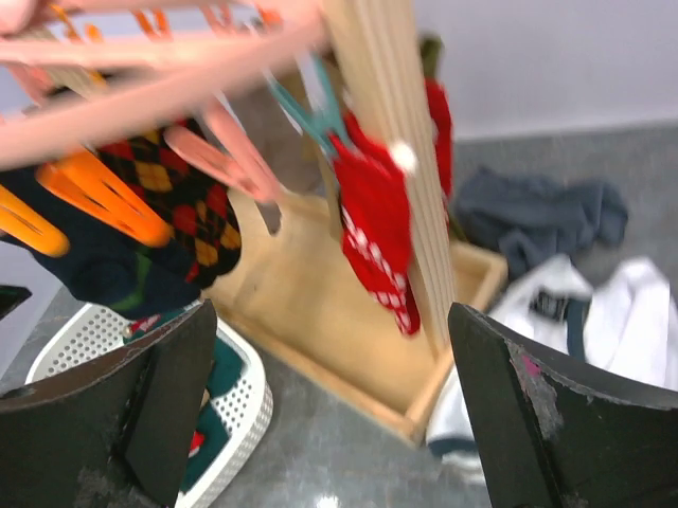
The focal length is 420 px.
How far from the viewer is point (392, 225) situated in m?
0.26

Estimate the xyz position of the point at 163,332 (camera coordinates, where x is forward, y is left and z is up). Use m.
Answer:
(0.112, 0.047, -0.021)

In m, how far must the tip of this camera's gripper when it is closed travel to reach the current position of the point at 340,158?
0.12

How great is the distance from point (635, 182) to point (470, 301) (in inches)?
11.57

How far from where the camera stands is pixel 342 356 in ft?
1.76

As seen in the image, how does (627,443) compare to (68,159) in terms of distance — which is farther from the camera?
(68,159)

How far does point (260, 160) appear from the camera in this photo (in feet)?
0.68

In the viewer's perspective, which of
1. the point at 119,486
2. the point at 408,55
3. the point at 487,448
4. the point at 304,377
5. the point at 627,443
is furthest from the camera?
the point at 304,377

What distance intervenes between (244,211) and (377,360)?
387 mm

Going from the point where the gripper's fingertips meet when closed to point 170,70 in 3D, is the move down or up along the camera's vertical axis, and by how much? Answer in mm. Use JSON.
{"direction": "up", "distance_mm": 94}

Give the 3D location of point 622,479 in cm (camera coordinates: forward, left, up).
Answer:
(6.2, -4.3, -3.4)

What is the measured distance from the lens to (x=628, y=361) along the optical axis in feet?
1.27

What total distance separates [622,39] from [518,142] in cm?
18.1

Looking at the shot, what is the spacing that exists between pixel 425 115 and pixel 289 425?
1.334 ft

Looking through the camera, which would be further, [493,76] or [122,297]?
[493,76]

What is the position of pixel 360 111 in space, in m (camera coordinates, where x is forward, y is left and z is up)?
(0.216, -0.012, 0.075)

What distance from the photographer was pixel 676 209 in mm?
520

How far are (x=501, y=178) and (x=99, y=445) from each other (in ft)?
1.88

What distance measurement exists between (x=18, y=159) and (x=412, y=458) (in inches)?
17.19

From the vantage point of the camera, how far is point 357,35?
0.592 feet

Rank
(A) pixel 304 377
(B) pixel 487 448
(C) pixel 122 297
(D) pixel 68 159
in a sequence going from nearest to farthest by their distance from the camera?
1. (B) pixel 487 448
2. (D) pixel 68 159
3. (C) pixel 122 297
4. (A) pixel 304 377

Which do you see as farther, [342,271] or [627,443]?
[342,271]

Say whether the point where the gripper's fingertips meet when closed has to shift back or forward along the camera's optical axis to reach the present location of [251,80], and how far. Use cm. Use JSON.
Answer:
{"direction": "forward", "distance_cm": 2.4}

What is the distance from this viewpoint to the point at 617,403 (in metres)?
0.06

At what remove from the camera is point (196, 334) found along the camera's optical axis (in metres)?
0.13

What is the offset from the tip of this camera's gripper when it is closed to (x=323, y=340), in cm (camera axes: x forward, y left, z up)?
(40.8, 1.6, -9.3)

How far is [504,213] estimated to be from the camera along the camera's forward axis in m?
0.54
